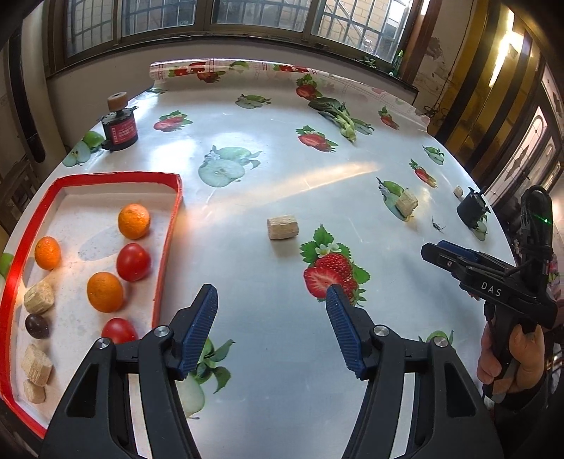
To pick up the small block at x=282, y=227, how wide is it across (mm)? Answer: roughly 29 millimetres
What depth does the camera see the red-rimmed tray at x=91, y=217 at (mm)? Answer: Approximately 192 millimetres.
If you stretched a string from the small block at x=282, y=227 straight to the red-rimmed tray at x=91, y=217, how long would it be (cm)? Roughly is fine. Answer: Straight line: 22 centimetres.
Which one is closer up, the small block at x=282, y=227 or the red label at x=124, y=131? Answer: the small block
